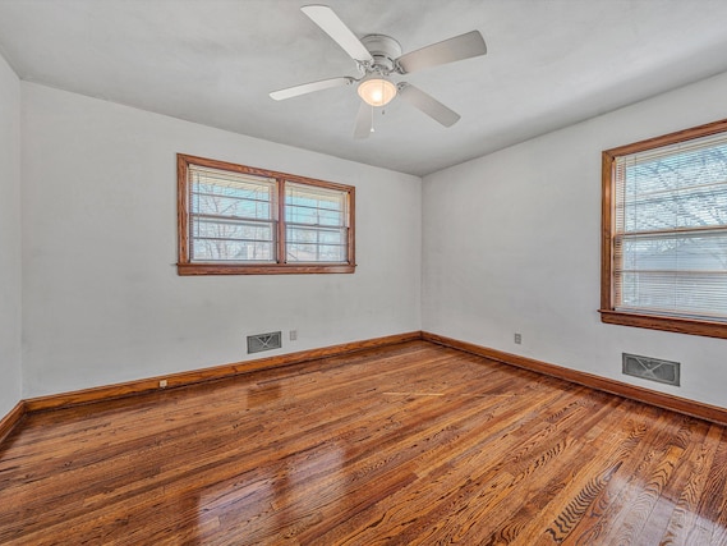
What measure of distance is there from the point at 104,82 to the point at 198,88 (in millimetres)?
684

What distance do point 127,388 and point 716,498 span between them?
4142 millimetres

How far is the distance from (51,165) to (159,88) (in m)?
1.07

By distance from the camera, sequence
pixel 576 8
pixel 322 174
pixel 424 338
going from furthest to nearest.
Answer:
pixel 424 338 > pixel 322 174 > pixel 576 8

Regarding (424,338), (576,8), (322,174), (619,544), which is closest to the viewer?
(619,544)

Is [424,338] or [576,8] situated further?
[424,338]

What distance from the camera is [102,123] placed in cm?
285

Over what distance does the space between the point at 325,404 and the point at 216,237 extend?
2.05 metres

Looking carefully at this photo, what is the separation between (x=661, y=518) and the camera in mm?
1391

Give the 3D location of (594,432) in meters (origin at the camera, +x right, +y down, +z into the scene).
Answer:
(1.62, 1.11, 2.11)

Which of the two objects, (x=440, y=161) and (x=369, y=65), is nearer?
(x=369, y=65)

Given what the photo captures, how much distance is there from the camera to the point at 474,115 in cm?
292

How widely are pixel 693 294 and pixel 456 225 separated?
2526 mm

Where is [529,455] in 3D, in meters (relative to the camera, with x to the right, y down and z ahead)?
(1.02, 1.12, 1.88)

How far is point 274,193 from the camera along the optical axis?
3.73 m

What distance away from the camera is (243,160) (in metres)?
3.50

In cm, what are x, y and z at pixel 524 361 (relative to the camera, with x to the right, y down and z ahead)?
(183, 100, 346)

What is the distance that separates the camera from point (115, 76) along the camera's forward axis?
247cm

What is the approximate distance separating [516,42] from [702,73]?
154 cm

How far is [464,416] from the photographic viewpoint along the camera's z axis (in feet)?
7.89

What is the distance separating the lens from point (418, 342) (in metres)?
4.80

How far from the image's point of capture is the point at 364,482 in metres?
1.70

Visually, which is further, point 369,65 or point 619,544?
point 369,65
